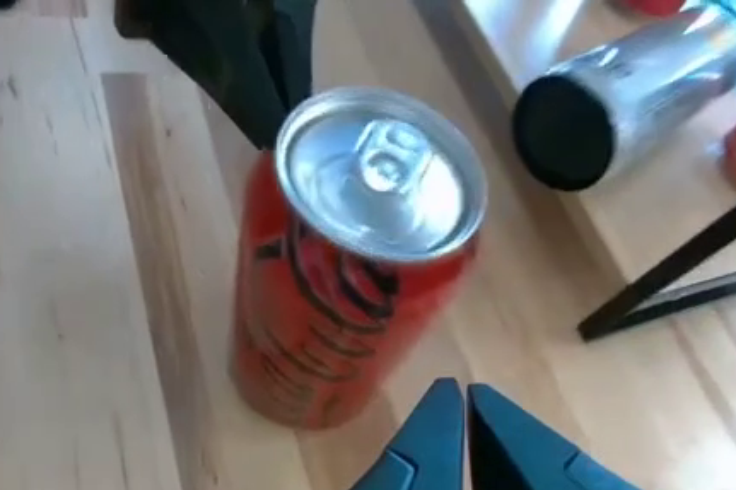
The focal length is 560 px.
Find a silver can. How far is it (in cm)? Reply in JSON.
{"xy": [596, 111], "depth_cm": 23.6}
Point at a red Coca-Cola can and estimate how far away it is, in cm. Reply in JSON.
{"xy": [366, 186], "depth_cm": 13.4}
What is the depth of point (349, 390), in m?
0.189
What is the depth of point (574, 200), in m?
0.285
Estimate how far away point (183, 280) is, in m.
0.238
